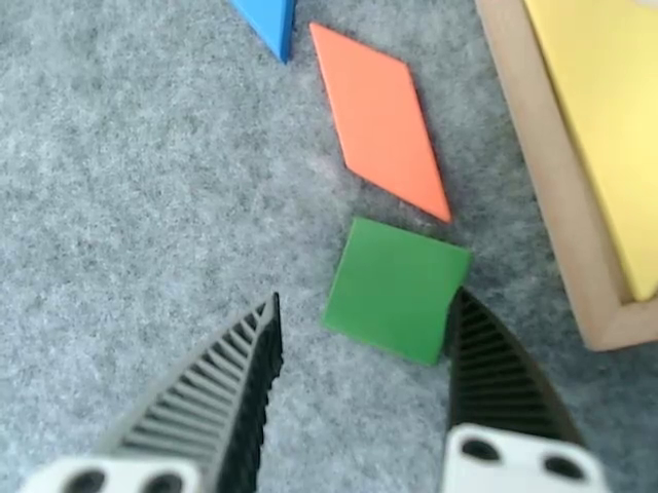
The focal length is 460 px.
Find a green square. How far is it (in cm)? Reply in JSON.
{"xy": [396, 290], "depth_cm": 13.5}
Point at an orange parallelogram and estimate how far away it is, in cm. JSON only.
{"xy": [380, 118], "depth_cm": 13.8}
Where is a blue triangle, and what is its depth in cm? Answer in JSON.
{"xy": [267, 19], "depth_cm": 14.9}
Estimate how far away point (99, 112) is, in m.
0.174
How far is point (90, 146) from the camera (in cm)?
17.5
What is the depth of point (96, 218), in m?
0.174
